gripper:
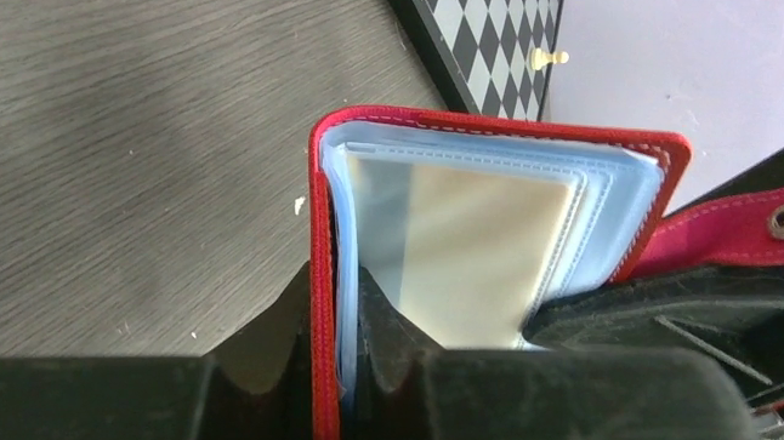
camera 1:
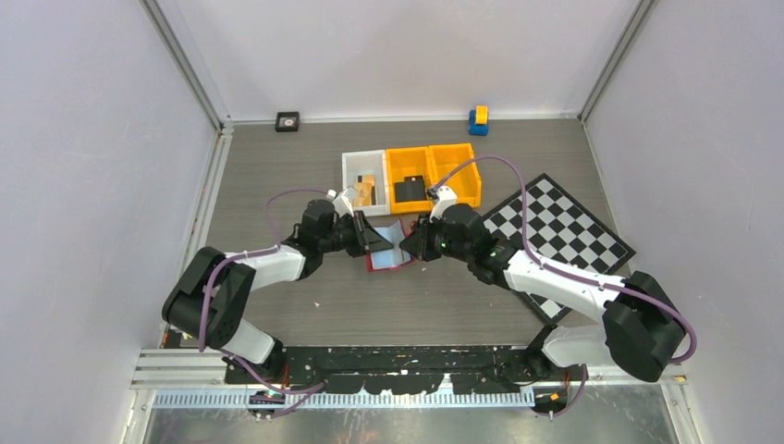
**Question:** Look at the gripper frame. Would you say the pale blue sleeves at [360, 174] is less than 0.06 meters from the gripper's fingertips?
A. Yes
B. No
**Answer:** A.

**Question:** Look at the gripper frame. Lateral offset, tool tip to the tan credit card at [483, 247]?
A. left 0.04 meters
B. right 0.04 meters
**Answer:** B.

